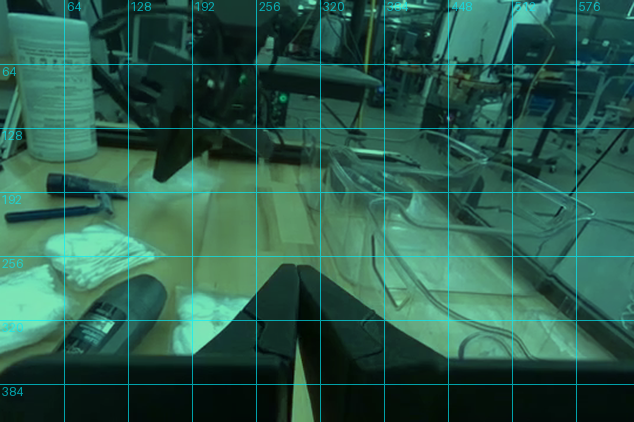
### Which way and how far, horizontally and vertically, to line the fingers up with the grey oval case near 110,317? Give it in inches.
Roughly 4.6 inches to the left and 4.0 inches down.

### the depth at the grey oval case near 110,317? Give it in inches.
Roughly 10.3 inches from the viewpoint.

